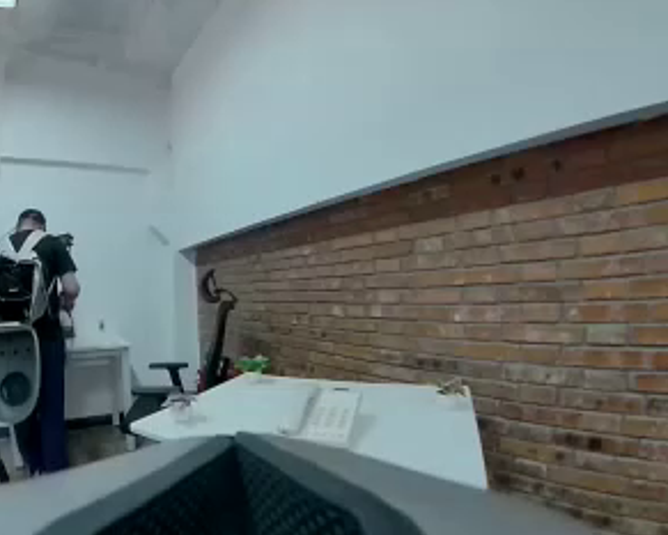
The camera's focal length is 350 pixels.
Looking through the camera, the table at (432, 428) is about 76.2cm away.
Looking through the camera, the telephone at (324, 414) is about 76.3cm away.
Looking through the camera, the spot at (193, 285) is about 268.8cm away.
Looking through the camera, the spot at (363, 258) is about 145.2cm away.
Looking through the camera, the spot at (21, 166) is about 183.7cm away.
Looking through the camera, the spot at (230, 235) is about 202.9cm away.
